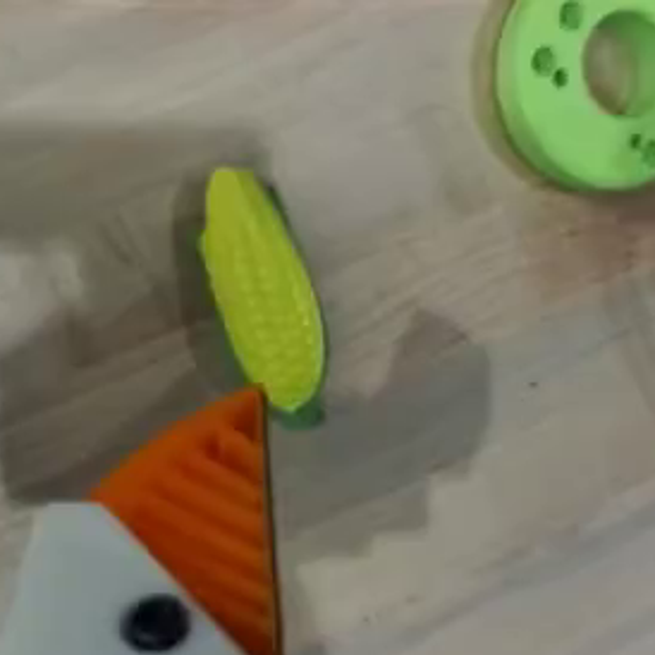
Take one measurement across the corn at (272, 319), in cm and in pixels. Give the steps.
Actual span ~ 9.7 cm
Edge pixels: (222, 169), (308, 427)
Span in pixels = sqrt((308 - 222)**2 + (427 - 169)**2) = 272 px
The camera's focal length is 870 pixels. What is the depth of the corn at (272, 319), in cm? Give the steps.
Depth = focal length * actual span / span in pixels = 870 * 9.7 / 272 = 31.0 cm
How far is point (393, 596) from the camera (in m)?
0.349
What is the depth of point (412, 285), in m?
0.350
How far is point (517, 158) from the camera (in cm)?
36.1
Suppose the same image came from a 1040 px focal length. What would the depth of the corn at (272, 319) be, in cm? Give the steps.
Depth = focal length * actual span / span in pixels = 1040 * 9.7 / 272 = 37.1 cm
